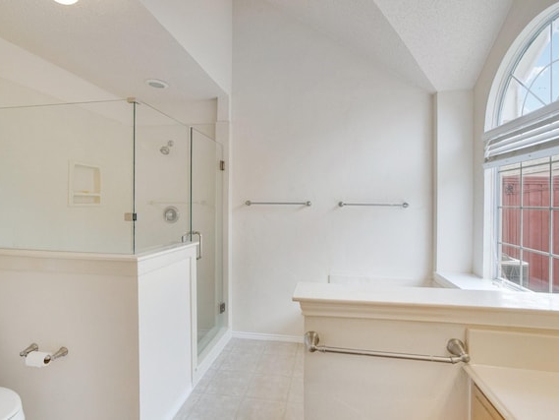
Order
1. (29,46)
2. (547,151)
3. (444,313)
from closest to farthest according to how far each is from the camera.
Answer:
(444,313), (547,151), (29,46)

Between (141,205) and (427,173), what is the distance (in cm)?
222

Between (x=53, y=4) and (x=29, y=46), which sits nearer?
(x=53, y=4)

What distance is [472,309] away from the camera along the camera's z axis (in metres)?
0.84

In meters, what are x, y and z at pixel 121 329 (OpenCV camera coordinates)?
(-0.79, 0.59, 1.35)

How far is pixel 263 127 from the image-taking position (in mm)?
2488

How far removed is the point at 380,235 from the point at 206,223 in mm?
1553

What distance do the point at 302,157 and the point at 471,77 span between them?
142 cm

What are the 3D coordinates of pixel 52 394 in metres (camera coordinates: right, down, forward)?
(-1.17, 0.96, 1.42)

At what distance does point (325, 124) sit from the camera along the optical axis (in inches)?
93.9

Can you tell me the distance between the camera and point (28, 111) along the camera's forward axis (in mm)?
1718

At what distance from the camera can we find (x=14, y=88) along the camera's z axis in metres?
1.66

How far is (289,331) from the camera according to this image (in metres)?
2.49

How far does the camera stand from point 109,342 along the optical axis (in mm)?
1367

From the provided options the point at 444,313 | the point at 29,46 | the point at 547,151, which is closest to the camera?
the point at 444,313

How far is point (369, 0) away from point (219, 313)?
106 inches

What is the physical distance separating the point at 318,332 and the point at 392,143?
6.13 feet

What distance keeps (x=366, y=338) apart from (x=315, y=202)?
62.2 inches

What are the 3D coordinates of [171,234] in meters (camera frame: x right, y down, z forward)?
(-0.78, 0.18, 1.97)

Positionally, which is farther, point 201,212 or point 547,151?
point 201,212

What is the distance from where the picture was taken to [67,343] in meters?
1.40

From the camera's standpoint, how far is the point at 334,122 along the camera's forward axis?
237cm

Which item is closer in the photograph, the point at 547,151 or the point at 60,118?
the point at 547,151
